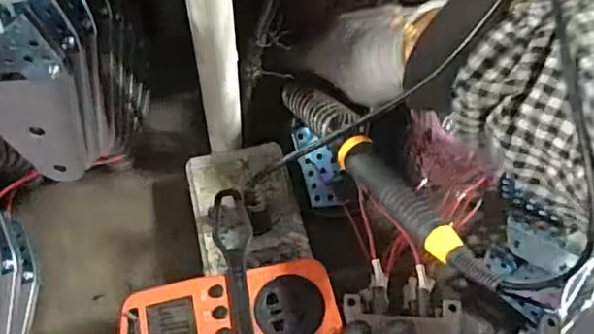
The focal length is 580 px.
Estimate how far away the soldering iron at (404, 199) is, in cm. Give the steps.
Edges: (307, 87), (485, 287)
Actual size parallel to the image plane ~ 16.1 cm
Size in the image = sqrt((485 - 307)**2 + (287 - 87)**2) = 268 px
Distance from the camera = focal length * actual size / size in the image = 580 * 16.1 / 268 = 34.8 cm
